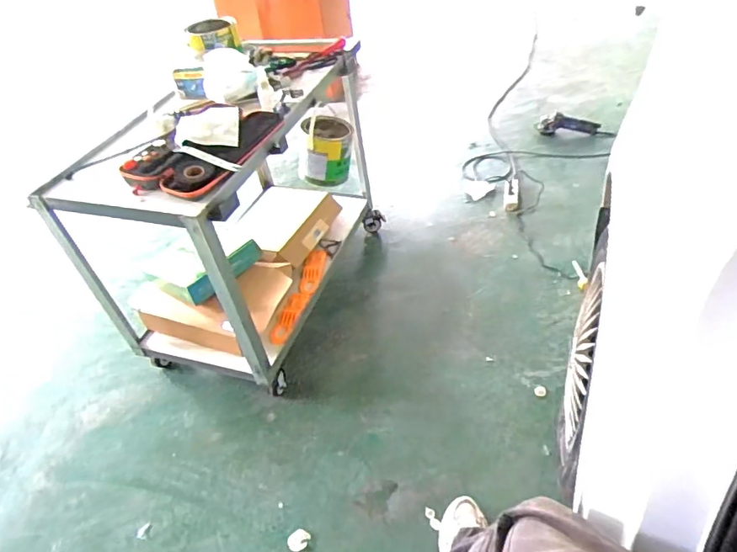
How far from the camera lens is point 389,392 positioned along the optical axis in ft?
5.29

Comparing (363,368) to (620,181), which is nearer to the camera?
(620,181)

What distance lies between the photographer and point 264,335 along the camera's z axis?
1.56 m

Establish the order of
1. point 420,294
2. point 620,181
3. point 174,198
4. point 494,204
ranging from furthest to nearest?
point 494,204
point 420,294
point 174,198
point 620,181

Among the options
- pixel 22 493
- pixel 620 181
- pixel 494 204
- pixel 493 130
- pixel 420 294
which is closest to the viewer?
pixel 620 181

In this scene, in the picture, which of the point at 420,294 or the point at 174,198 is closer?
the point at 174,198

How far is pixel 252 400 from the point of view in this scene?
5.306 ft

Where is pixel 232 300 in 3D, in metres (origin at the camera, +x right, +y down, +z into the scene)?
(-0.332, 0.061, 1.268)

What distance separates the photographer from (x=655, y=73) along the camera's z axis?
1.09m

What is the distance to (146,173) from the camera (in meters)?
1.18

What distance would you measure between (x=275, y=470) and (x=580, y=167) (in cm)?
168.8

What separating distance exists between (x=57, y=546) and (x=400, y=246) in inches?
56.14

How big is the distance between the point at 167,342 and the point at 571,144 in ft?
6.34

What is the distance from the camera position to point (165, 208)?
115.0 cm

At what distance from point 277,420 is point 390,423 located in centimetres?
34.2

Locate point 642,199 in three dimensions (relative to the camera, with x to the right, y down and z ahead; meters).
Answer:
(0.474, -0.132, 0.897)

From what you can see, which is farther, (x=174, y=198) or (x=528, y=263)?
(x=528, y=263)

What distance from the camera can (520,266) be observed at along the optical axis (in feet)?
6.18

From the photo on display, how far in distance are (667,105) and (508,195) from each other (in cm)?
111.5

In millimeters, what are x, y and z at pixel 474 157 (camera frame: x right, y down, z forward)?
(508, -567, 2479)

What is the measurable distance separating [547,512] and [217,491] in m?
0.98

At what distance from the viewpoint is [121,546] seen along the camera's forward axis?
1.29m

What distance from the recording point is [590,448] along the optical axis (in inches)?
32.07
